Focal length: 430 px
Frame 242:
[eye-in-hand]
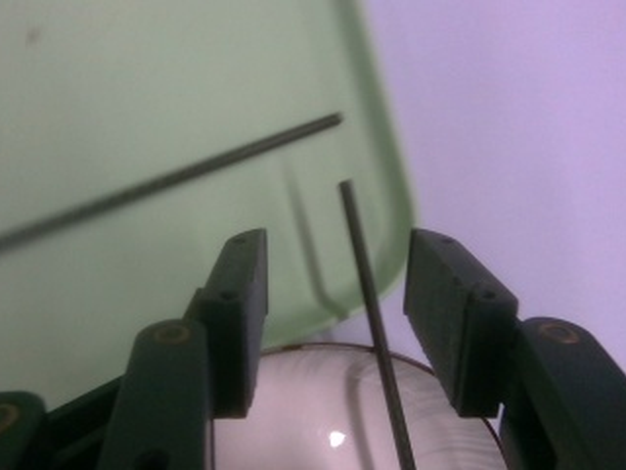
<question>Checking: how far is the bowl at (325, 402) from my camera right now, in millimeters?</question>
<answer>Roughly 156 millimetres</answer>
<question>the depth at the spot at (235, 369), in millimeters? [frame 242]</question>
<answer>Roughly 69 millimetres</answer>
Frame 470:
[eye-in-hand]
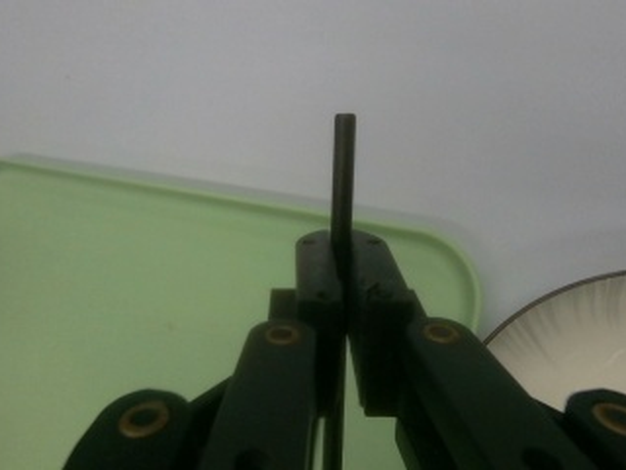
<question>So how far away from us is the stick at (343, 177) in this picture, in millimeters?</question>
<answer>Roughly 106 millimetres</answer>
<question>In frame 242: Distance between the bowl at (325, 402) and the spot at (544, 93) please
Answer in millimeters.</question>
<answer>Roughly 167 millimetres</answer>
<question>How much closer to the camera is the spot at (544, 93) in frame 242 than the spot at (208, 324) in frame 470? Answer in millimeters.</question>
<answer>54 millimetres</answer>
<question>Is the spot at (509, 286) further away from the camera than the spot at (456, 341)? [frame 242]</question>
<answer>Yep</answer>
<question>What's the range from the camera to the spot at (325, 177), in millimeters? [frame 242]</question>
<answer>Roughly 162 millimetres</answer>
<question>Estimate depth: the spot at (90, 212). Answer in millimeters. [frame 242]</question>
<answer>Roughly 140 millimetres</answer>
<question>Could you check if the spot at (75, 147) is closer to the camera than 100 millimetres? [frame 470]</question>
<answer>Nope</answer>
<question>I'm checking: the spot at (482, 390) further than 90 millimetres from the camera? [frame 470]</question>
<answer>Nope</answer>
